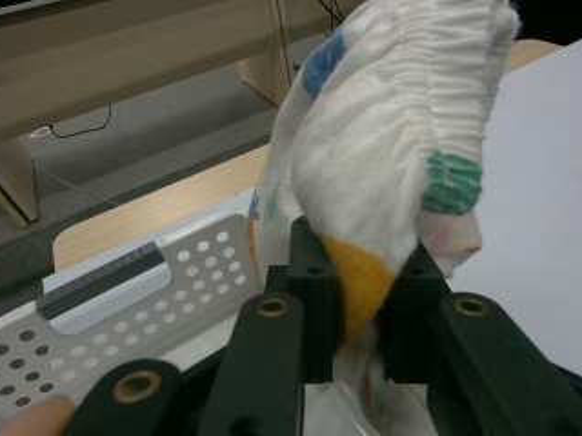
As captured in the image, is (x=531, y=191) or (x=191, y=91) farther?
(x=191, y=91)

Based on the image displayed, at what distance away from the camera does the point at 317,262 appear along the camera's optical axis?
0.081m

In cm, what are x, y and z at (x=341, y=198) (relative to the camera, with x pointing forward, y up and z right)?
(8.2, 0.4, 1.1)

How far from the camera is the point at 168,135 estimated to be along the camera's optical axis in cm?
206.1

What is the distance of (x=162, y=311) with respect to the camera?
29.2cm

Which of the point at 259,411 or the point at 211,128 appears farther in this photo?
the point at 211,128

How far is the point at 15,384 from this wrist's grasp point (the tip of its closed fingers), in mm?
259

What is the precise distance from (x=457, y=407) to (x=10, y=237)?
6.327 ft

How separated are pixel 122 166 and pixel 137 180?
0.576ft

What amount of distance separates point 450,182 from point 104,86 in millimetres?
1880

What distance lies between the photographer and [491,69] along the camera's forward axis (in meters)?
0.081

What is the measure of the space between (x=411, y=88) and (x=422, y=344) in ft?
0.171

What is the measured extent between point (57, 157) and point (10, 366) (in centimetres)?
209.7

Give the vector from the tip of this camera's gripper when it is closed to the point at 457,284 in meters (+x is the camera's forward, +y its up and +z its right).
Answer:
(0.199, -0.046, 0.118)

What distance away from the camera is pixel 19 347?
0.822ft

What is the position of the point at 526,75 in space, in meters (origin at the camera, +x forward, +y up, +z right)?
(0.555, 0.209, 0.345)

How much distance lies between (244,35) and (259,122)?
16.06 inches

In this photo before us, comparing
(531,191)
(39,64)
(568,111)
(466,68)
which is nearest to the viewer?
(466,68)

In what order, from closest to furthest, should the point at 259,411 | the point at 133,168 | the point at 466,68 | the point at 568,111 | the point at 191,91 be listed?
the point at 259,411, the point at 466,68, the point at 568,111, the point at 133,168, the point at 191,91

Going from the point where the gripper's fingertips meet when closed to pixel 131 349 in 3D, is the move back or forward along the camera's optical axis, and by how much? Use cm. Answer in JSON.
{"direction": "forward", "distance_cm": 18.1}

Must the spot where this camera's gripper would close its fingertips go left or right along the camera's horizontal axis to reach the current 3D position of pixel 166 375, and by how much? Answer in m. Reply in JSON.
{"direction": "left", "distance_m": 0.036}

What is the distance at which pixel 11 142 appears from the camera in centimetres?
188.7

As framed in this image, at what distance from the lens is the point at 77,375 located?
28.0 cm

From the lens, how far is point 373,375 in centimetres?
8.5

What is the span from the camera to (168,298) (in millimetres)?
289

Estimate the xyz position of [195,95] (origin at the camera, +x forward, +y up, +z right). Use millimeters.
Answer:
(2370, 727, -560)
